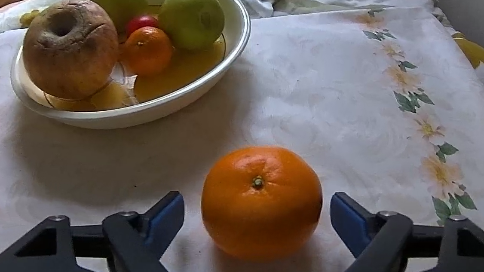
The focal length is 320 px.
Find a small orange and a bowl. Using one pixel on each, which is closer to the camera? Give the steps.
Small orange: at (261, 201), depth ≈ 11.6 cm
Bowl: at (237, 22), depth ≈ 24.5 cm
Comparison: 11.6 < 24.5
Closer: small orange
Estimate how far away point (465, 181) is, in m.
0.19
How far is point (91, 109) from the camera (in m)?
0.20
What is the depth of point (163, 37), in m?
0.21
